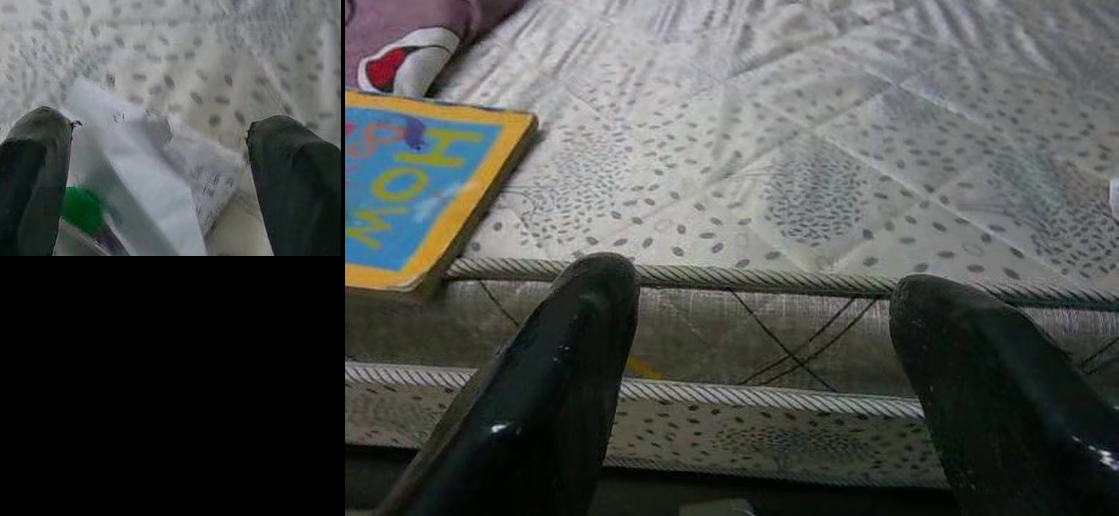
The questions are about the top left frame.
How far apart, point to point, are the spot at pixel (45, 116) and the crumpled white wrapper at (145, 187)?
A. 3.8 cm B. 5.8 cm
A.
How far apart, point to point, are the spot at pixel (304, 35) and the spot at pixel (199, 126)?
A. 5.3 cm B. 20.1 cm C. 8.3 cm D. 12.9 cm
D.
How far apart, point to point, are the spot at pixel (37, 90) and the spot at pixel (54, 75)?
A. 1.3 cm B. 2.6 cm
A.
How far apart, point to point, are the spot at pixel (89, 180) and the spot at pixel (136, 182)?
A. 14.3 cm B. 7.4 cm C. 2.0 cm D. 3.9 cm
C.
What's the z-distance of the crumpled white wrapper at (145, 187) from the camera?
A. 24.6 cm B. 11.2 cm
B.
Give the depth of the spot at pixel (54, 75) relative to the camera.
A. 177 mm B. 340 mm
A.
